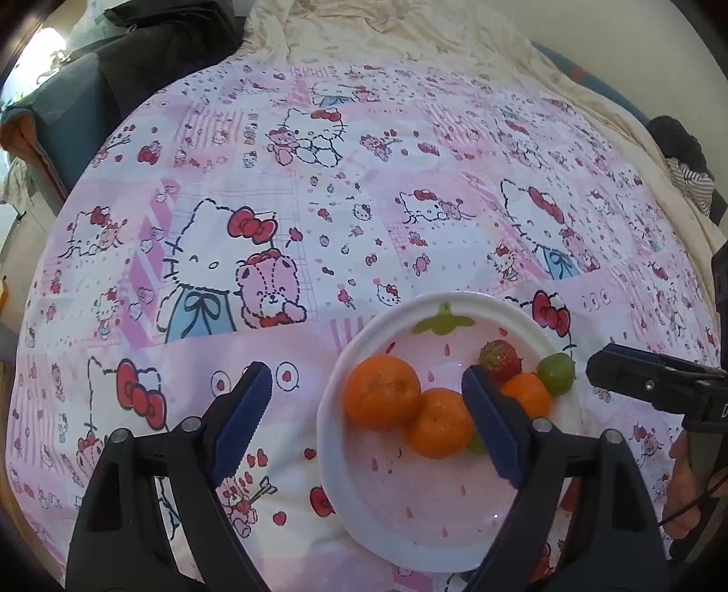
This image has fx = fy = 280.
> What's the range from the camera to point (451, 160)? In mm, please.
300 mm
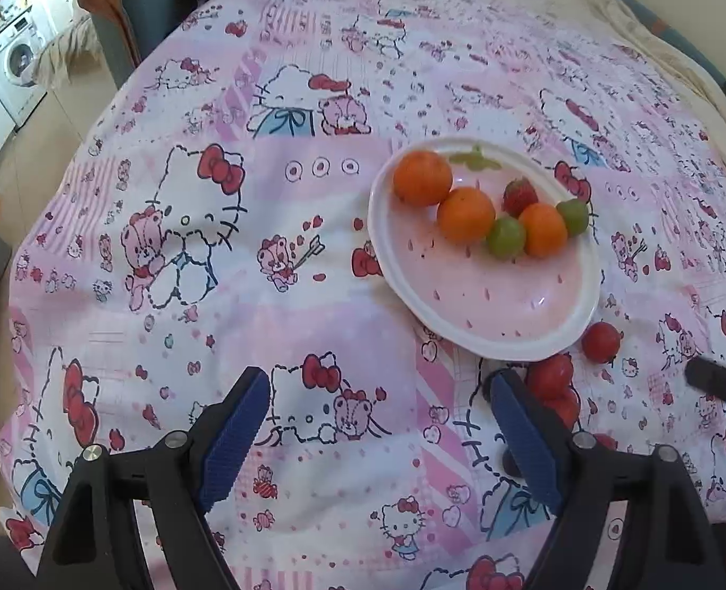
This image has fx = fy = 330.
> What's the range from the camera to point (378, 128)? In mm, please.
255 mm
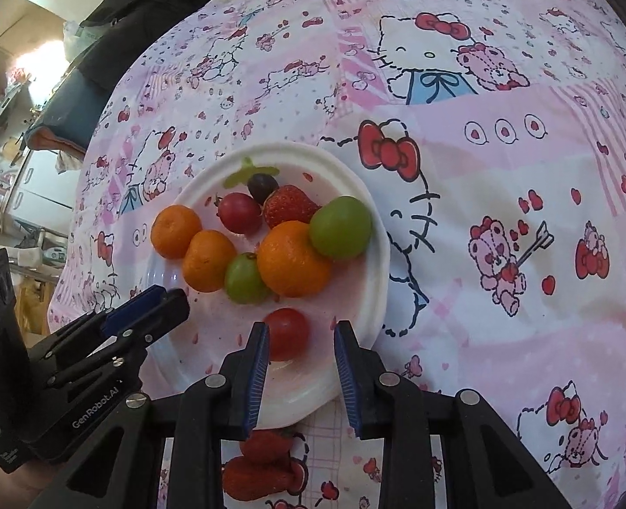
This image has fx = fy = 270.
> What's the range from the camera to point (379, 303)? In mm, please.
128 mm
